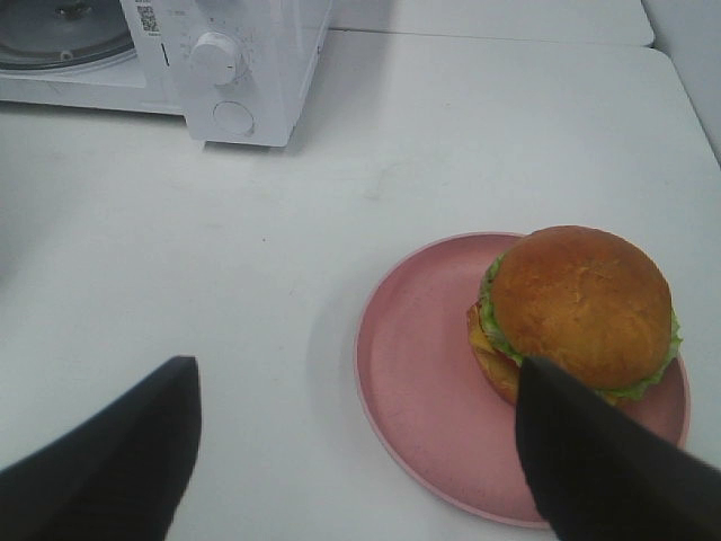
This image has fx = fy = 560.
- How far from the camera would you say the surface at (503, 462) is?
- 34.6 cm
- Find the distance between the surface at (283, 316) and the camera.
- 42.0 cm
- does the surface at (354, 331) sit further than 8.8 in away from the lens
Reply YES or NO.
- YES
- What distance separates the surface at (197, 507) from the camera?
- 33.2 cm
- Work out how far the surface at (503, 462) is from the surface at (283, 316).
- 18.1 cm
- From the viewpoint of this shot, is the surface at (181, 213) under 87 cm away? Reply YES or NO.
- YES
